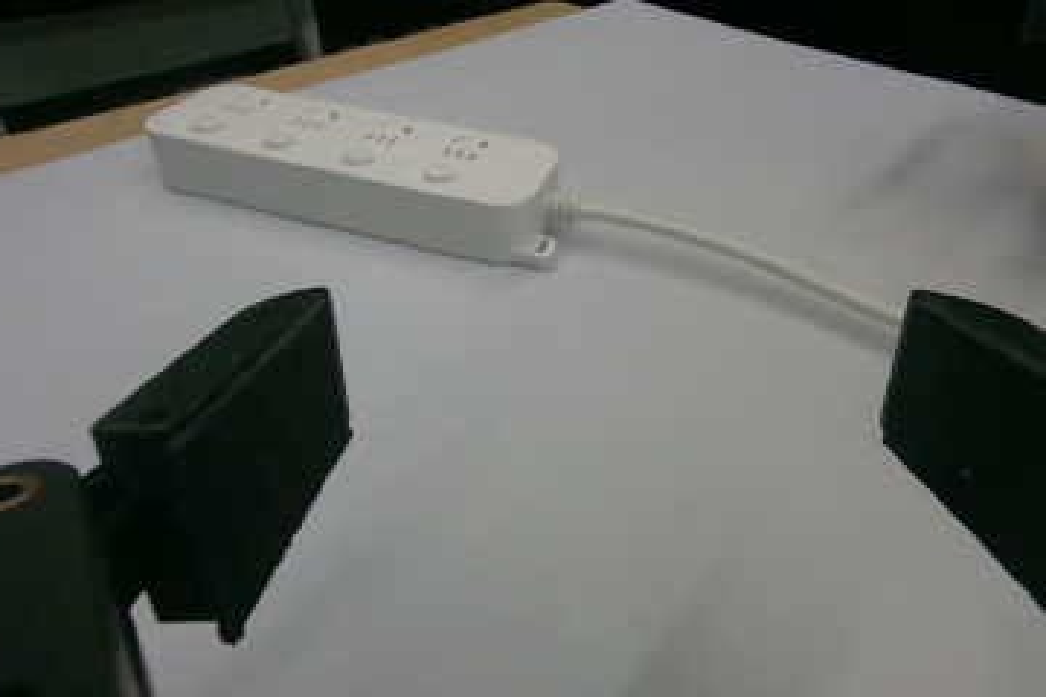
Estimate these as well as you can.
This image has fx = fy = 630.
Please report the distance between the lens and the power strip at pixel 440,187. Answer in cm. 28.1 centimetres
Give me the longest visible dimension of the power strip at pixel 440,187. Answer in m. 0.200 metres
